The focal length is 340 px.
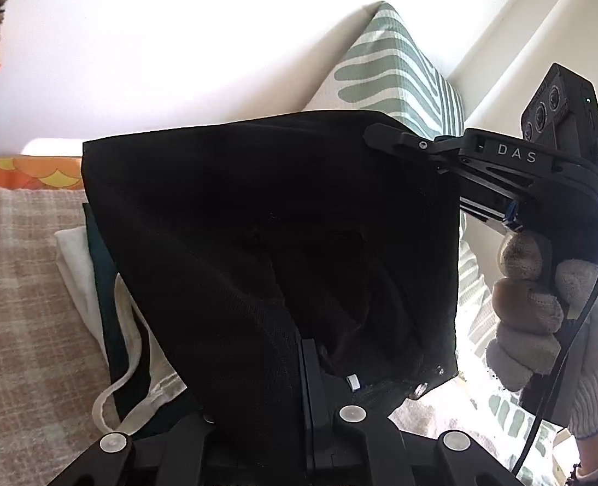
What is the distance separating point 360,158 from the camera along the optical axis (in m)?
0.210

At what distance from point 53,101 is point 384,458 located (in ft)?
1.604

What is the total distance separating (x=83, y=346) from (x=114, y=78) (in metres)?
0.361

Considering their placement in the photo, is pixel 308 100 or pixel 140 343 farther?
pixel 308 100

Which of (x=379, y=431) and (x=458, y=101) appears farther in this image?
(x=458, y=101)

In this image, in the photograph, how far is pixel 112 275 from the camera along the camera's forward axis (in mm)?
199

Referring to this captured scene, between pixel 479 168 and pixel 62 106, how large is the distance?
18.52 inches

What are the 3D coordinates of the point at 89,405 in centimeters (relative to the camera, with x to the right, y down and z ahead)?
(-13.0, 10.0, 16.2)

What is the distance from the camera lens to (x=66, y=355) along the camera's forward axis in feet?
0.576

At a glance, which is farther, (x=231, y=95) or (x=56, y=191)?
(x=231, y=95)

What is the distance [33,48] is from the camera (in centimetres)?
25.3

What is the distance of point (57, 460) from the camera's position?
0.124 meters

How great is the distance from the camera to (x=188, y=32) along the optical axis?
0.387 meters

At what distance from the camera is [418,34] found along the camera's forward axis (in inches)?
26.31

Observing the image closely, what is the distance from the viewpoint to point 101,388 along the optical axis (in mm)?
175

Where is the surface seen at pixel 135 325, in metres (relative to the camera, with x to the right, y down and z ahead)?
(-0.095, 0.047, 0.174)

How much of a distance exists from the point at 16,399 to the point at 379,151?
28.1 cm
